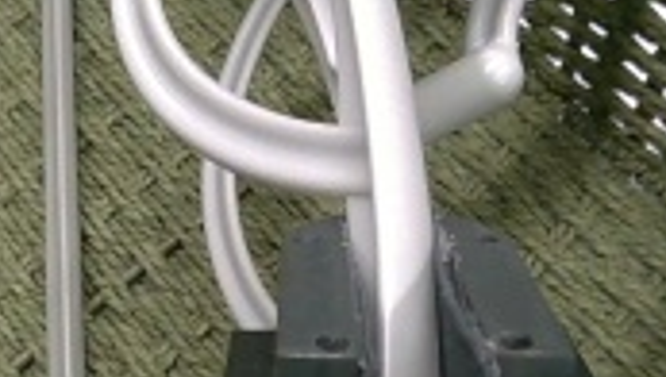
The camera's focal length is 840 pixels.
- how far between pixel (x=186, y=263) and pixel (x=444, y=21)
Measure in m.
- ~0.108 m.
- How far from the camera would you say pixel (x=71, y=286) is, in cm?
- ~22.4 cm.
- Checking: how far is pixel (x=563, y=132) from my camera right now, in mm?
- ~245 mm.
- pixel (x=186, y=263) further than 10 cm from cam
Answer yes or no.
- Yes.
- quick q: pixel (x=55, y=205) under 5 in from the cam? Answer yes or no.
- No.
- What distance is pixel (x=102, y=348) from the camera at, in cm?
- ~21.9 cm.
